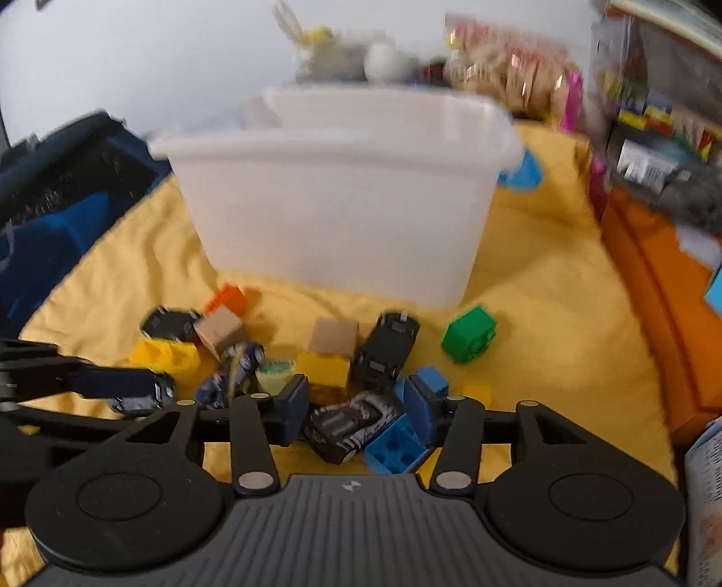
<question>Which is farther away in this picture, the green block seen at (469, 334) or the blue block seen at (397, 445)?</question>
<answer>green block</answer>
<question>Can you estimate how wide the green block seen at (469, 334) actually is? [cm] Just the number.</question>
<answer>4.3</answer>
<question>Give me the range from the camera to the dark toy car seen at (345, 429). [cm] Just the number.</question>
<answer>16.9</answer>
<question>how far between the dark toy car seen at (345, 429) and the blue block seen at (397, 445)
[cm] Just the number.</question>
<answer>3.1</answer>
